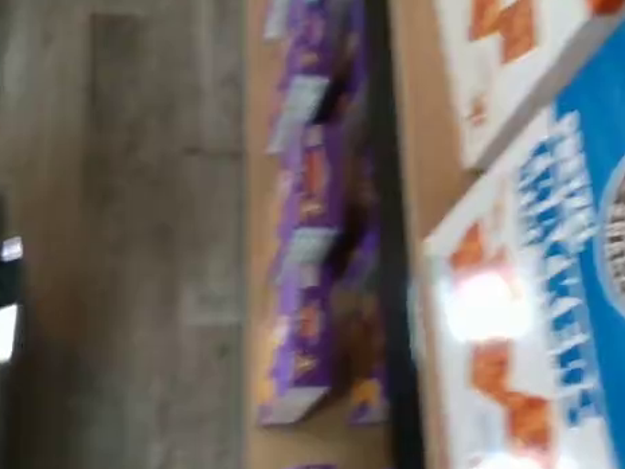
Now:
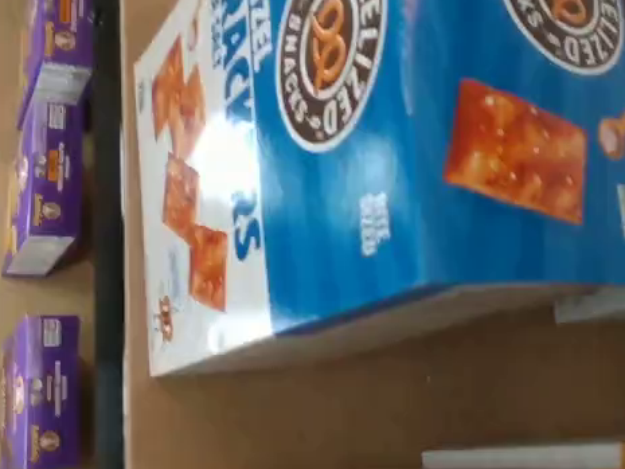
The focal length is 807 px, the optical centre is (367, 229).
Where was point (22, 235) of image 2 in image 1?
[282, 388]
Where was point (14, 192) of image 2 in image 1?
[268, 347]
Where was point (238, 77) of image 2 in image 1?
[556, 257]
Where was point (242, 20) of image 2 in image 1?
[556, 207]
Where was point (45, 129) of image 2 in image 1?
[302, 288]
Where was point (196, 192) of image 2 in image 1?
[510, 360]
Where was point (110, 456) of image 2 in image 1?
out of view
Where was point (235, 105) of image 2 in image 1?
[553, 283]
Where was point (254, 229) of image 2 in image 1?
[587, 397]
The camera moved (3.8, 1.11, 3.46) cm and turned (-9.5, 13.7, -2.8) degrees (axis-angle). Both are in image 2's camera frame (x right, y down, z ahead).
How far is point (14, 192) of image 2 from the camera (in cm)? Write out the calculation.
Match in image 1: (268, 347)
Lens distortion: small
With the camera's turn undone = (268, 347) rotated by (9.5, -13.7, 2.8) degrees = (61, 205)
Disparity in x = 61 - 14 = 47 px
Pixels from centre = 61 - 367 = -306 px
Depth = (focal length × move right - pixels from centre × move ahead) / disparity = (807 × 3.8 - (-306) × 3.46) / 47 = (3066.6 - (-1058.76)) / 47 = 4125.36 / 47 = 87.8 cm
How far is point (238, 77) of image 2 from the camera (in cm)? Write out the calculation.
Match in image 1: (556, 257)
Lens distortion: small
With the camera's turn undone = (556, 257) rotated by (9.5, -13.7, 2.8) degrees = (362, 127)
Disparity in x = 362 - 238 = 124 px
Pixels from centre = 362 - 367 = -5 px
Depth = (focal length × move right - pixels from centre × move ahead) / disparity = (807 × 3.8 - (-5) × 3.46) / 124 = (3066.6 - (-17.3)) / 124 = 3083.9 / 124 = 24.9 cm
